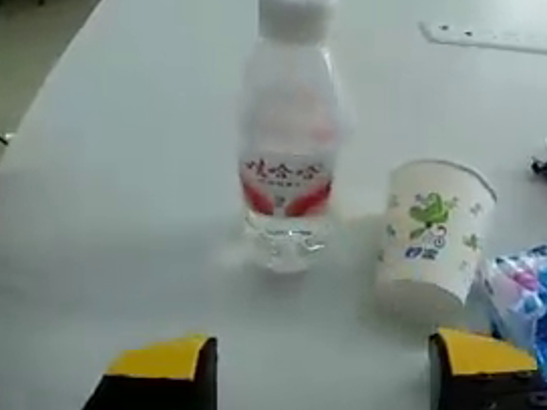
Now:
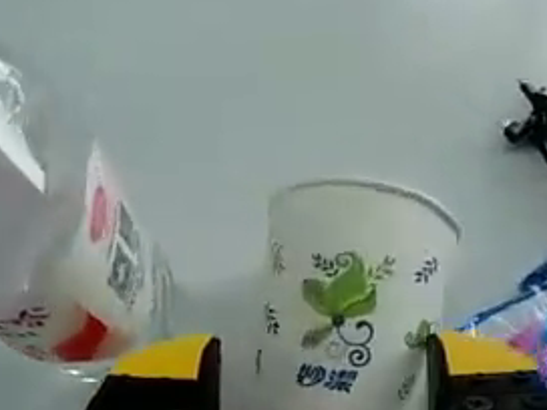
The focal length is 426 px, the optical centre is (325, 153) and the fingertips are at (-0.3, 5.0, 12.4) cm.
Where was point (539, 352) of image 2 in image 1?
[531, 286]
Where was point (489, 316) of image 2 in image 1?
[506, 260]
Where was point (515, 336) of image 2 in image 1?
[519, 275]
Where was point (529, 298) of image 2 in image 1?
[533, 257]
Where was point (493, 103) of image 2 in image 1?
[528, 148]
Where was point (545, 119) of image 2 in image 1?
out of view
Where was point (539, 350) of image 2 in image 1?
[532, 285]
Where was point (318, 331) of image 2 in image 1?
[417, 231]
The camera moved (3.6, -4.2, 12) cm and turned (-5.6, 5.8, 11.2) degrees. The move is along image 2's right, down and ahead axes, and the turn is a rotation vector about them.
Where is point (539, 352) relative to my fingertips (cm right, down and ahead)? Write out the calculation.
Same point in image 1: (531, 286)
Lens distortion: too large to triangulate
Depth: about 13.2 cm
Right of the camera: about 8.1 cm
Down from the camera: about 7.5 cm
Offset = (right, down, depth) - fingertips = (8.1, 7.5, 13.2) - (-0.3, 5.0, 12.4) = (8.4, 2.5, 0.8) cm
Would closing now pinch that exact spot? no
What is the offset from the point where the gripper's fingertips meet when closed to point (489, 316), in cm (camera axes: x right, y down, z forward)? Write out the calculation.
Same point in image 1: (506, 260)
Lens distortion: significant, but it mostly cancels in the depth
Without the rotation = (506, 260) rotated by (5.6, -5.8, -11.2) degrees = (467, 183)
Shift in y = 183 - 316 = -133 px
Pixels from centre = 183 - 153 = 30 px
Depth = (focal length * move down - pixels from centre * move ahead) / shift = (426 * (-4.2) - 30 * 12) / (-133) = (-1789.2 - 360) / (-133) = -2149.2 / (-133) = 16.2 cm
Right of the camera: about 7.0 cm
Down from the camera: about 6.9 cm
Offset = (right, down, depth) - fingertips = (7.0, 6.9, 16.2) - (-0.3, 5.0, 12.4) = (7.3, 1.9, 3.8) cm
Would closing now pinch that exact spot? no
